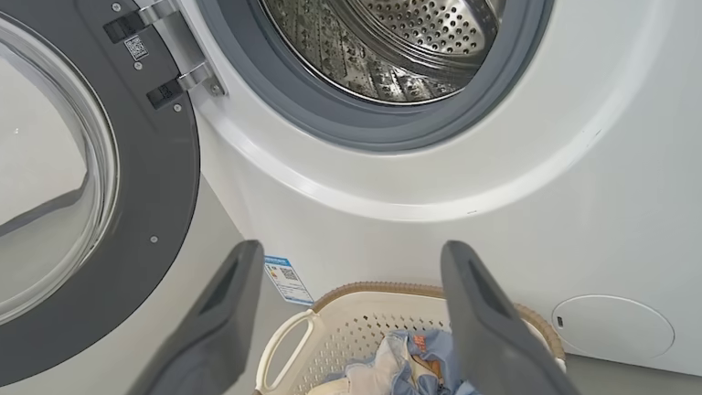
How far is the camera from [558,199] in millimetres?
358

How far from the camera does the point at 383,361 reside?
0.454 m

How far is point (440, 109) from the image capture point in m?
0.379

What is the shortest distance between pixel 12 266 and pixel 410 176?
392 millimetres

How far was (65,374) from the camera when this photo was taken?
2.504 feet

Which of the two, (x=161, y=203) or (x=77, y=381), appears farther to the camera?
(x=77, y=381)

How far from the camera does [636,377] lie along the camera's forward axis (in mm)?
457

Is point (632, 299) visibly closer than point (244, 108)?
Yes

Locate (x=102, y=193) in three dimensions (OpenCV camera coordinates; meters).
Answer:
(-0.243, -0.004, 0.426)

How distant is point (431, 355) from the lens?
469 millimetres

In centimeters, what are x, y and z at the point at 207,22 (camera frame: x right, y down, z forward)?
(-13.8, -16.8, 41.8)

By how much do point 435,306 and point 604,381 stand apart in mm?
183

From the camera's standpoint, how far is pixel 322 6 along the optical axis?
0.649m

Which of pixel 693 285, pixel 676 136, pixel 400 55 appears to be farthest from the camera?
pixel 400 55

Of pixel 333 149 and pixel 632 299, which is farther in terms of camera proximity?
pixel 333 149

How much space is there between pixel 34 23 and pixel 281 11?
234 millimetres

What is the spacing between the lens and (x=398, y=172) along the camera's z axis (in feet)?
1.454

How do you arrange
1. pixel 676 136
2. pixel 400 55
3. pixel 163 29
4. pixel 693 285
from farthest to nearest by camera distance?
pixel 400 55, pixel 163 29, pixel 693 285, pixel 676 136

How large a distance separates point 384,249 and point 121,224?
0.910 feet

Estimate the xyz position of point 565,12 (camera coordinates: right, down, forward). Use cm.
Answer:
(13.8, -12.0, 28.7)

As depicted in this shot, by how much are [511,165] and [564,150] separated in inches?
1.79

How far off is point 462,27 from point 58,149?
0.518 m

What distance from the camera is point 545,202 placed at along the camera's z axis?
0.366 meters
